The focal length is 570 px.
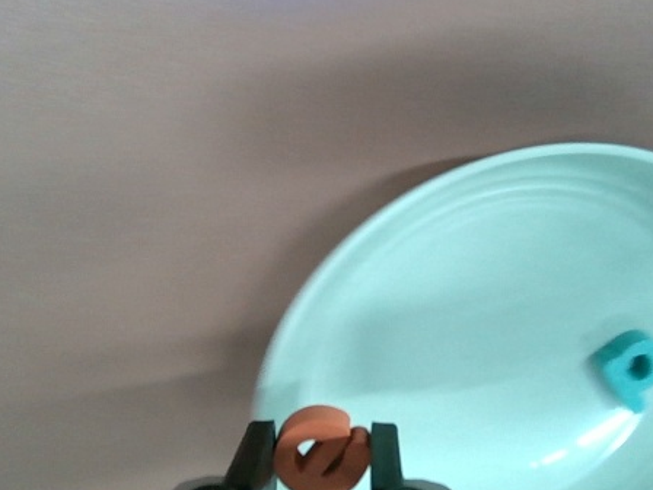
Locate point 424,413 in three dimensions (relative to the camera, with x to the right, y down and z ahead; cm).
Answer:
(3.8, 6.5, 21.6)

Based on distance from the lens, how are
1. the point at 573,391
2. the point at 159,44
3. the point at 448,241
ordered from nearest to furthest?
1. the point at 159,44
2. the point at 448,241
3. the point at 573,391

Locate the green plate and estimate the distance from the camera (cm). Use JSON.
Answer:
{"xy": [505, 264], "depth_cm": 19.7}

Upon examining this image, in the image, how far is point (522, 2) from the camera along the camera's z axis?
0.560 feet

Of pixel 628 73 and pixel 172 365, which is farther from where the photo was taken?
pixel 172 365

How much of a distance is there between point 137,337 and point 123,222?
0.139ft

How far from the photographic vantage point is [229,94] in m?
0.176

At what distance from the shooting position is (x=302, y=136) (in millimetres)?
181

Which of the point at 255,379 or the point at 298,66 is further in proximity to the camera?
the point at 255,379

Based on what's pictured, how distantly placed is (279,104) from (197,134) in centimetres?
2.7

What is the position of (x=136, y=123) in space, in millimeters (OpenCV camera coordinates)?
(-58, -37, 177)

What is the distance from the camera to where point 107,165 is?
0.181 metres

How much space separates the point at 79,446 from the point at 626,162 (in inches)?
8.53

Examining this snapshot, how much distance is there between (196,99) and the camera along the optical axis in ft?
0.577

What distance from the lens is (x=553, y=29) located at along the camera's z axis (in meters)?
0.174

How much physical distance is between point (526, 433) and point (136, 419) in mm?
153

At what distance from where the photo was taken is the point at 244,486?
0.413ft

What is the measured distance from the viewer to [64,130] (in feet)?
0.579
